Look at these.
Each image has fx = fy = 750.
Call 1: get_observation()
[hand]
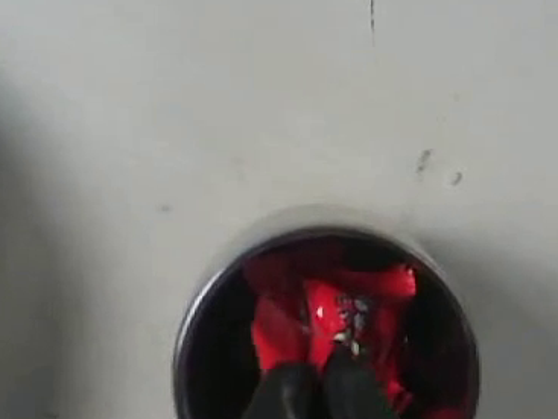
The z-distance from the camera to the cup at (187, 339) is 0.162 metres.
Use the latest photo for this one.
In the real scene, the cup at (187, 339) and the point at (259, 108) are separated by 0.093 metres, point to point.
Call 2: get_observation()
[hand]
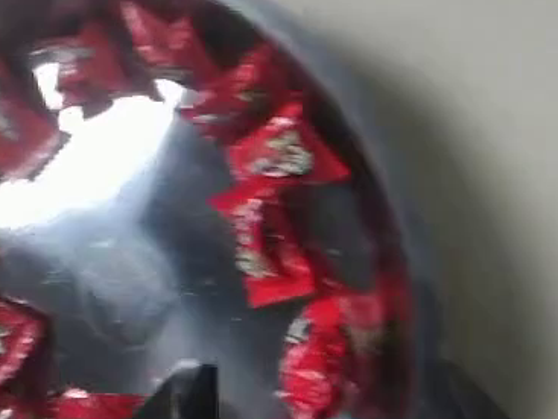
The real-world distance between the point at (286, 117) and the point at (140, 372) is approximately 0.107 metres.
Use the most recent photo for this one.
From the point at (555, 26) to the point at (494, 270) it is 0.079 metres.
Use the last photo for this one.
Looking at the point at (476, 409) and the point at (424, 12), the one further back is the point at (424, 12).
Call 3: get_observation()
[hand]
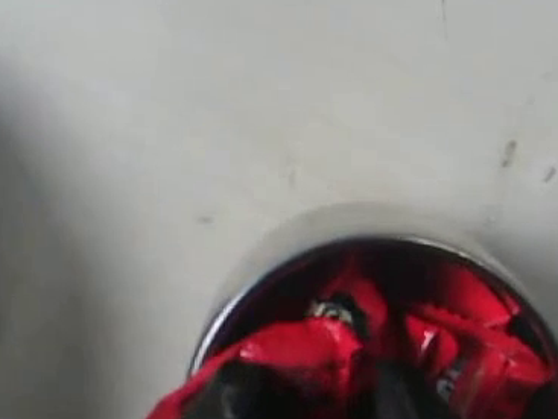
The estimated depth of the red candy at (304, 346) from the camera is 0.118 metres.
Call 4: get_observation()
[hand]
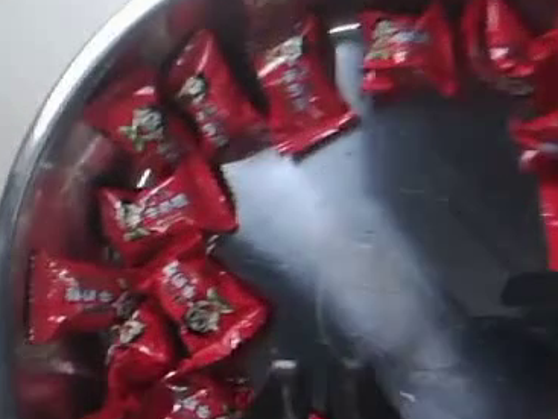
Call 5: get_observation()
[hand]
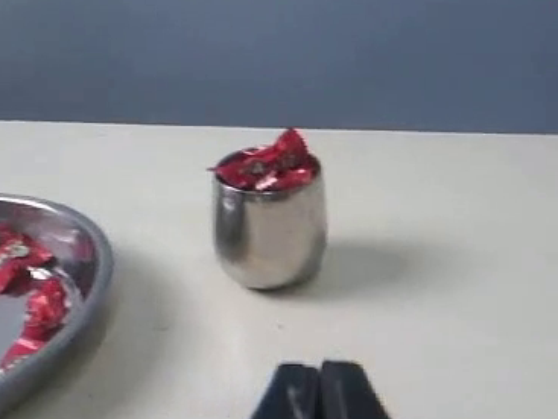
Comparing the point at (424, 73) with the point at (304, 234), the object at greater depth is the point at (424, 73).
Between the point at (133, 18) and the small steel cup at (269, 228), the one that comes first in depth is the small steel cup at (269, 228).
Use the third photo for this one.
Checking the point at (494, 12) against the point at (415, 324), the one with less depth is the point at (415, 324).
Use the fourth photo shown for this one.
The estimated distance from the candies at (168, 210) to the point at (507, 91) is 0.114 metres.
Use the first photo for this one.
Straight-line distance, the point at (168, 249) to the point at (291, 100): 0.060 metres.
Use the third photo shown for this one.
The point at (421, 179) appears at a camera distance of 0.195 metres.
